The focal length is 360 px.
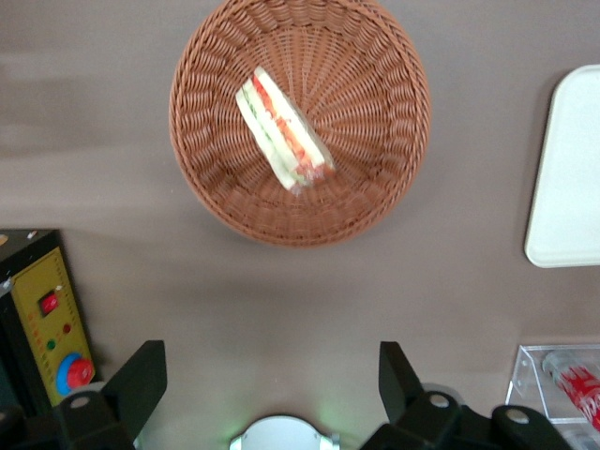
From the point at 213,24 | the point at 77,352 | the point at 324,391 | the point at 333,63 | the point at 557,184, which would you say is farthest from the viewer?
the point at 324,391

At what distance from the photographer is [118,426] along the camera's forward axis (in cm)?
8.7

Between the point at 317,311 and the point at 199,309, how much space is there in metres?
0.18

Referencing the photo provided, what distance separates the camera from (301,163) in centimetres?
35.3

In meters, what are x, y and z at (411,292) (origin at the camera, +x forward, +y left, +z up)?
(0.551, -0.165, -0.096)

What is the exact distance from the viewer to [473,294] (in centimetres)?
55.2

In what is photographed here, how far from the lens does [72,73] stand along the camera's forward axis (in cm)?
43.7

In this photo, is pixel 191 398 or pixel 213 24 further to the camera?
pixel 191 398

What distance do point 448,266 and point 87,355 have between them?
1.887 ft

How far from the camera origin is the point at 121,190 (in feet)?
1.61

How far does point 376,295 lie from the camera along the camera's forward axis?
0.55 m

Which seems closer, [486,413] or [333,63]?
[333,63]

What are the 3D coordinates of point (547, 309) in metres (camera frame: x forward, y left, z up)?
(0.562, -0.380, -0.124)

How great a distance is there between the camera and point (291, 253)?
52.7 centimetres

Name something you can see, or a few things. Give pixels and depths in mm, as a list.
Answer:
- sandwich [282,132]: 370 mm
- basket [375,187]: 457 mm

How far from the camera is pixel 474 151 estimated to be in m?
0.47

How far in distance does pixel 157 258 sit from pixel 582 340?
679 millimetres

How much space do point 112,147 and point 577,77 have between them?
0.58 meters
